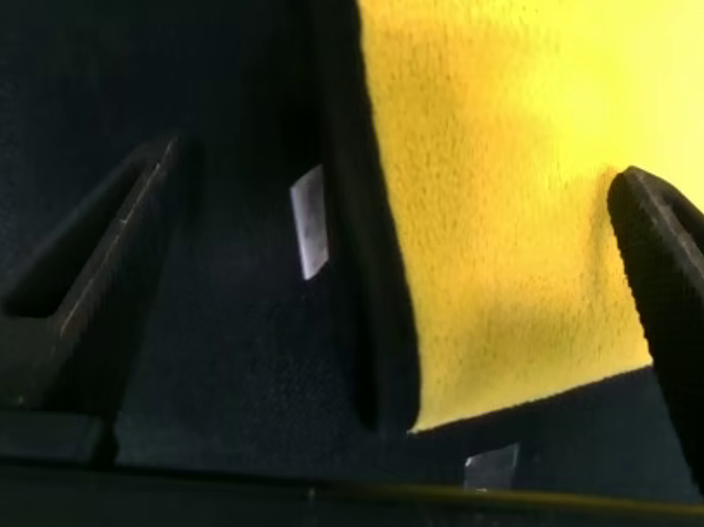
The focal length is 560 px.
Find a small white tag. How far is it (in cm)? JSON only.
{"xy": [307, 190], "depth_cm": 13.8}
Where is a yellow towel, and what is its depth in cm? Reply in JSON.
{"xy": [672, 44], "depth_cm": 13.5}
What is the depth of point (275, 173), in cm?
13.5
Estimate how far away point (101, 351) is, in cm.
8.2
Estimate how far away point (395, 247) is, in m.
0.119
